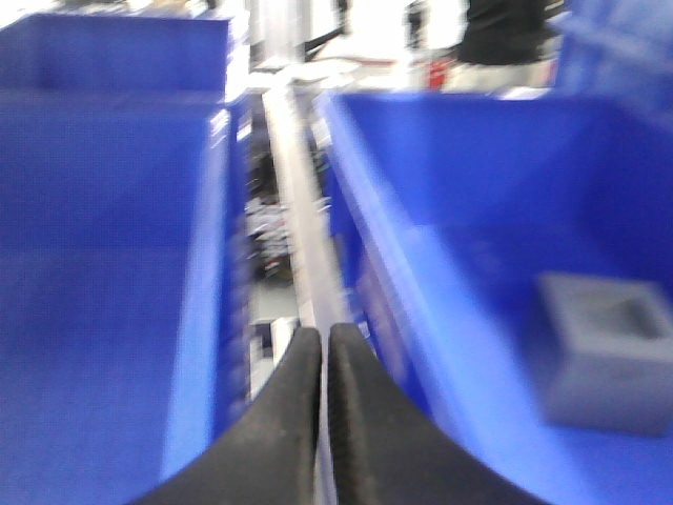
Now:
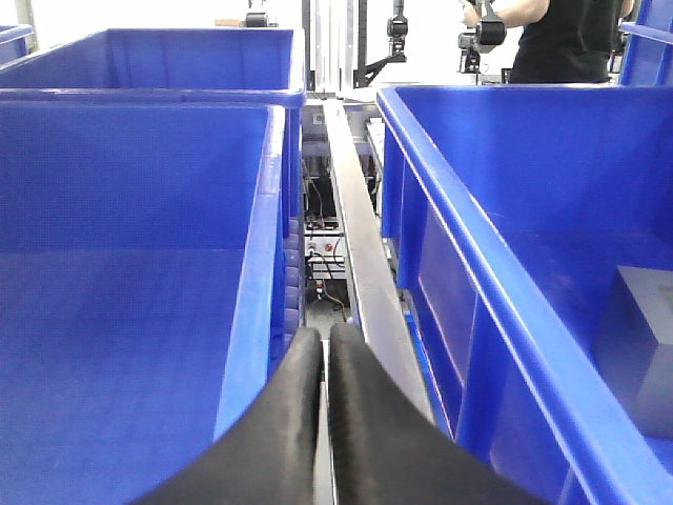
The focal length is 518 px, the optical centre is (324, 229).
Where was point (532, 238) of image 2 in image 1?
[466, 234]
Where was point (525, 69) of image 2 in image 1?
[469, 50]
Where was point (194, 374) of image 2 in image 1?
[144, 380]
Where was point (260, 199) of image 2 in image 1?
[207, 222]
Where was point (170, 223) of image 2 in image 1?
[116, 224]
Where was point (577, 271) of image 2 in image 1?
[505, 267]
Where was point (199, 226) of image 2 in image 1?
[146, 227]
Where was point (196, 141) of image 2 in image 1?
[141, 145]
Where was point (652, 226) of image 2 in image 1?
[574, 222]
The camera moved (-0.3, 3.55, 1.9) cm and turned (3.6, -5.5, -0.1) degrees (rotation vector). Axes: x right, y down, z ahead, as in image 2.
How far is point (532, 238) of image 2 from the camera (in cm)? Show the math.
Match in image 1: (466, 234)
Lens distortion: small
Corrected for the turn = (466, 234) rotated by (-3.6, 5.5, 0.1) degrees = (522, 268)
Shift in y = 268 - 238 = 30 px
Pixels from centre = 268 - 229 = 39 px
Depth = (focal length · move down - pixels from centre · move ahead) / shift = (518 · 3.55 - 39 · 1.9) / 30 = (1838.9 - 74.1) / 30 = 1764.8 / 30 = 58.8 cm
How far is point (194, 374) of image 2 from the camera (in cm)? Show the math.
Match in image 1: (144, 380)
Lens distortion: small
Corrected for the turn = (144, 380) rotated by (-3.6, 5.5, 0.1) degrees = (195, 411)
Shift in y = 411 - 374 = 37 px
Pixels from centre = 411 - 229 = 182 px
Depth = (focal length · move down - pixels from centre · move ahead) / shift = (518 · 3.55 - 182 · 1.9) / 37 = (1838.9 - 345.8) / 37 = 1493.1 / 37 = 40.4 cm
